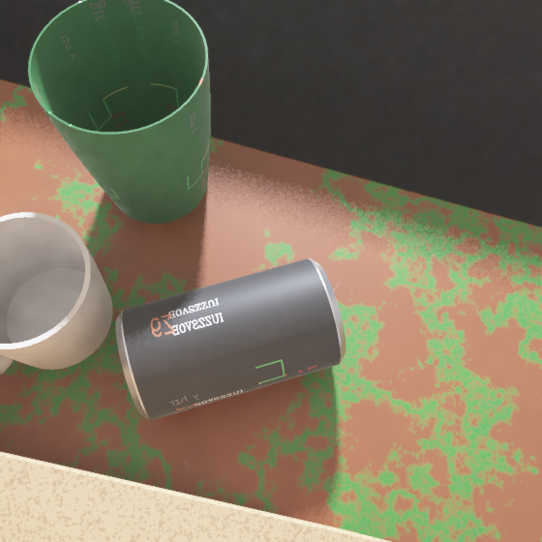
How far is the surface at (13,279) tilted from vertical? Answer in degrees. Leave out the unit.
5
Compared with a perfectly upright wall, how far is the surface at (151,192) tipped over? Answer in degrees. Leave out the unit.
6
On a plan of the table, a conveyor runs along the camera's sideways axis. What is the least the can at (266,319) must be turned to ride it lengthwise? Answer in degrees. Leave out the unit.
17
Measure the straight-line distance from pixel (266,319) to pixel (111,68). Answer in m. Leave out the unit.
0.191
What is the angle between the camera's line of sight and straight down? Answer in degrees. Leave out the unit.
22
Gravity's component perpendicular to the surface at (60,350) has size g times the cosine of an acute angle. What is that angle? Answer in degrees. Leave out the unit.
86
